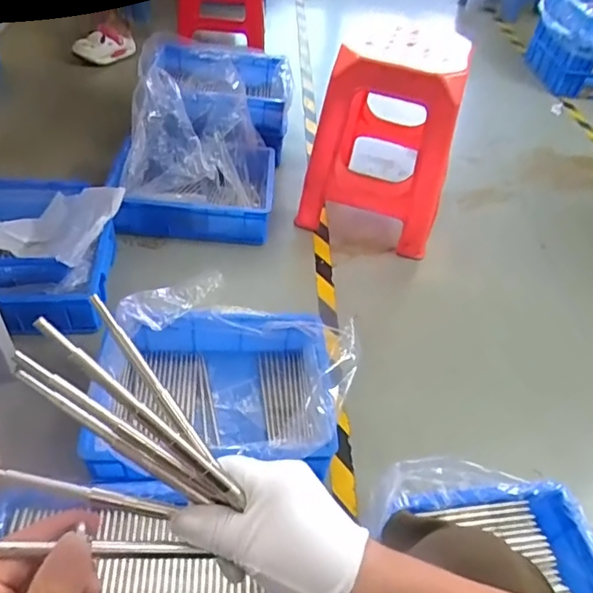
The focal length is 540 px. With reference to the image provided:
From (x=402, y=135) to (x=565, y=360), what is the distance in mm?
792

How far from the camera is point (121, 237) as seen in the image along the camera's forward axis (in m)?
1.350

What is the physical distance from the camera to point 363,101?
1.650 metres

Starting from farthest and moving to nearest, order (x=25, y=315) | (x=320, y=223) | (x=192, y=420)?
(x=320, y=223)
(x=25, y=315)
(x=192, y=420)

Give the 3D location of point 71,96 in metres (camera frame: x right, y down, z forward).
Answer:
(-0.658, -0.585, 1.568)

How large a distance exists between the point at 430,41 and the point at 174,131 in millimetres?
709

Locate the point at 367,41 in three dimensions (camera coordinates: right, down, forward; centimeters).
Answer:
(17.1, -61.5, 129.4)

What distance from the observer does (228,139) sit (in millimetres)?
1510

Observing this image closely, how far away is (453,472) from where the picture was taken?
0.871 metres

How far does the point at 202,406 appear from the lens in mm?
1007

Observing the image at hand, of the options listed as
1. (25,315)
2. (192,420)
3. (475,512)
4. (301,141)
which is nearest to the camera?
(475,512)

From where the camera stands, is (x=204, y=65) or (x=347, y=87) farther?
(x=204, y=65)

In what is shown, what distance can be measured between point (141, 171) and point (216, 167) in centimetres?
18.8

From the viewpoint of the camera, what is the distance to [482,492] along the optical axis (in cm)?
83.6

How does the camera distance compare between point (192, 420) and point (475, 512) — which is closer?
point (475, 512)

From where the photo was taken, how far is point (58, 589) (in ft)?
0.873

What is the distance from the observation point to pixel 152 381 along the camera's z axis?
31.8 centimetres

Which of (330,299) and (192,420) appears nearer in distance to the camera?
(192,420)

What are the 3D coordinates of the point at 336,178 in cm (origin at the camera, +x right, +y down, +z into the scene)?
(11.0, -32.3, 146.7)

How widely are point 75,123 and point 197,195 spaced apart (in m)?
0.500

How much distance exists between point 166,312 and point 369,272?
696 millimetres

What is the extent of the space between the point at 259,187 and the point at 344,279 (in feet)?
1.217

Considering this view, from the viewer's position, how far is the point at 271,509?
0.305 metres
